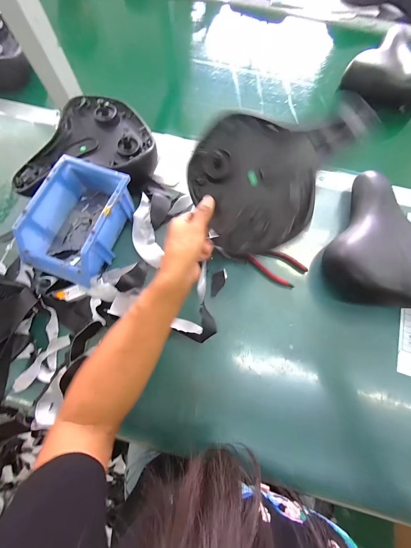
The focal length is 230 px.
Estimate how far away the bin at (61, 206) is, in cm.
36.5
